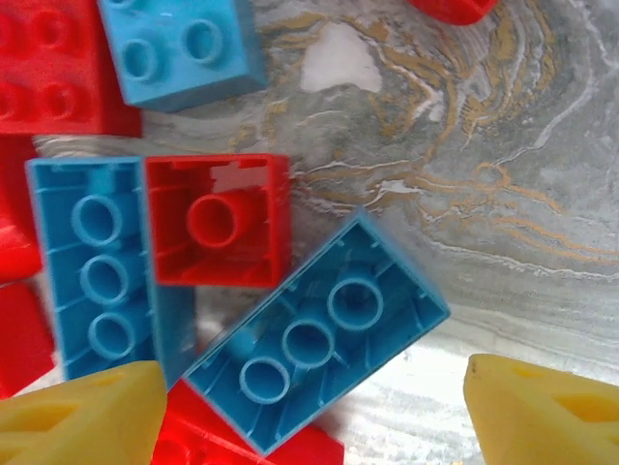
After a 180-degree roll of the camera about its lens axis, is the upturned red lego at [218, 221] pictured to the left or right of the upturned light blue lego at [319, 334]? right
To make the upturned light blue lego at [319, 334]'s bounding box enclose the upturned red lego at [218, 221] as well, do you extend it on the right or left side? left
